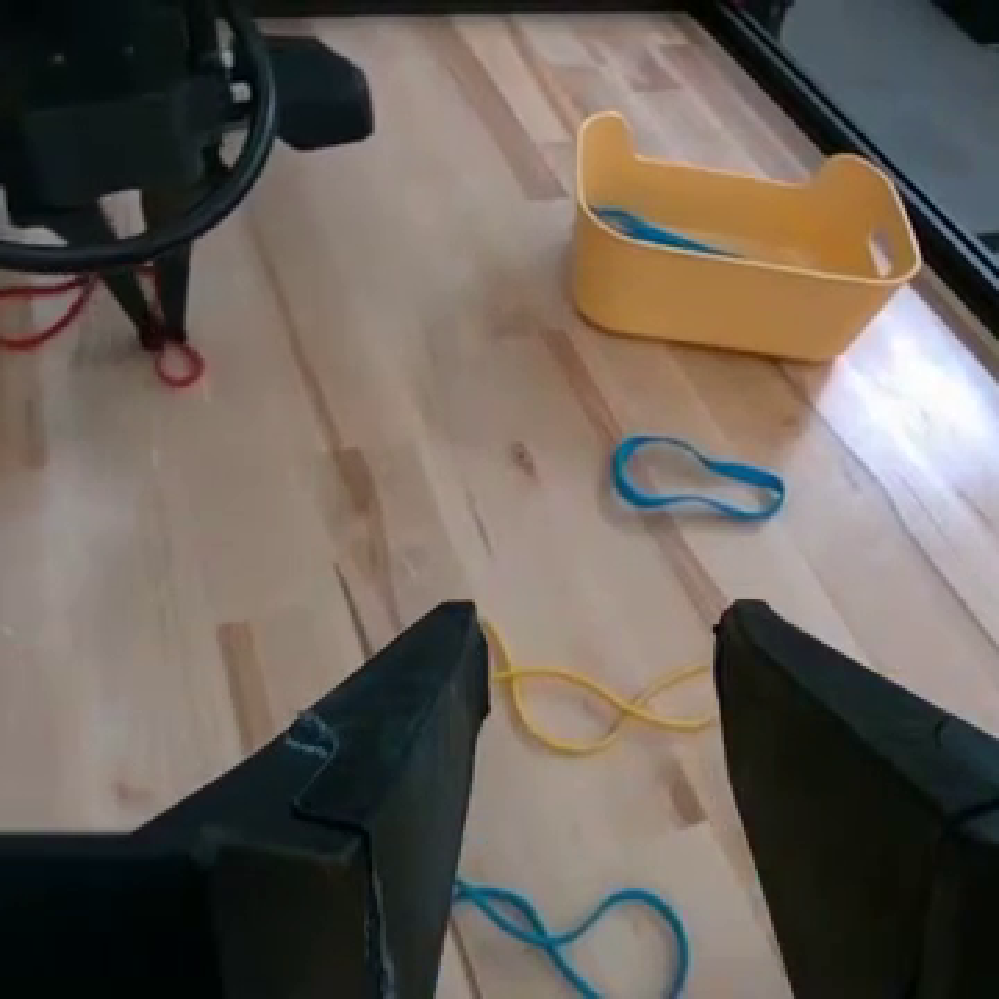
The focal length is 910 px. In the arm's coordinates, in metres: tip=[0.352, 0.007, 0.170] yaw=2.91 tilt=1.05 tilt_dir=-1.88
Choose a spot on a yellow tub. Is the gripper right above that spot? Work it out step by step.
Yellow tub: at (745, 234)
Spot straight below the gripper: (484, 974)
Gap right in the picture ≈ 0.124 m
Gap up in the picture ≈ 0.349 m
Picture right, in the arm's axes = (cos(yaw), sin(yaw)) = (cos(2.91), sin(2.91)) = (-0.973, 0.230)
Picture up, in the arm's axes = (-sin(yaw), cos(yaw)) = (-0.230, -0.973)
Move = gap right × picture right + gap up × picture up = 0.124 × (-0.973, 0.230) + 0.349 × (-0.230, -0.973) = (-0.201, -0.311) m
Target = tip + move = (0.352, 0.007) + (-0.201, -0.311) = (0.151, -0.304) m
Distance to move = √((-0.201)² + (-0.311)²) = 0.370 m
Lined up (within 0.02 m)? 0.370 ≥ 0.02, so no
